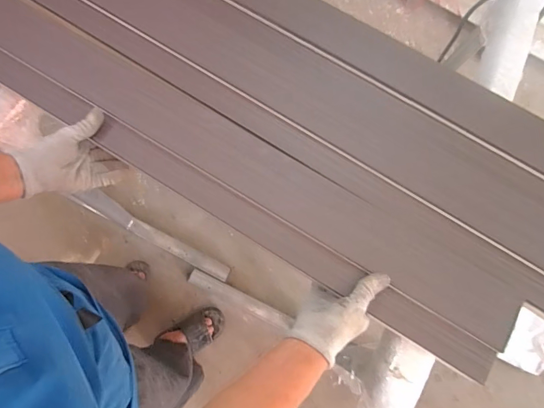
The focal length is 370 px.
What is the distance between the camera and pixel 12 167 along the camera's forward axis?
42.2 centimetres

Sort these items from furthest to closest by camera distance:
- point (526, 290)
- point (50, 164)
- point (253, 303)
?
point (253, 303), point (526, 290), point (50, 164)

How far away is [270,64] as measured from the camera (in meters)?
0.544

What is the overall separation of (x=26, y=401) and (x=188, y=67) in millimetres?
467

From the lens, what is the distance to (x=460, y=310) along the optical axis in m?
0.485

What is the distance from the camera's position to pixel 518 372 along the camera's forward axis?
1262 mm

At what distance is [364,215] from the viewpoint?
1.665ft

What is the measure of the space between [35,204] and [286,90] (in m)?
1.068

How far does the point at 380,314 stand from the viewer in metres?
0.489

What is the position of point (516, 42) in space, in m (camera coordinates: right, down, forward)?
(0.400, -0.269, 0.631)

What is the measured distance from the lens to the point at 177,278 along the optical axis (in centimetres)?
125.5

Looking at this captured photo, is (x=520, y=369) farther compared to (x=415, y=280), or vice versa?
(x=520, y=369)

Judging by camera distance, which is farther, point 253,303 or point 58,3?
point 253,303

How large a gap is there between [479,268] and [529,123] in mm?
223

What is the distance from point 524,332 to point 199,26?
133.7 cm

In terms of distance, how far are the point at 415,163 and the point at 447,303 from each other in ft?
0.614

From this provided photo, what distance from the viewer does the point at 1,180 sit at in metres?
0.413

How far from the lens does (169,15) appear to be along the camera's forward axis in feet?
1.826

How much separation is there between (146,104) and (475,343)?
0.534 metres

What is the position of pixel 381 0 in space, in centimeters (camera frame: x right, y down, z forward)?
(45.2, -85.3, 154.0)

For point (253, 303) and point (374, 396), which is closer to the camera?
point (374, 396)

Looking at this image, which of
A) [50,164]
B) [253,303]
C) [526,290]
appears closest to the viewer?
[50,164]

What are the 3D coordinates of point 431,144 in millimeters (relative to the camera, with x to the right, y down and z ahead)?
(224, -86, 540)
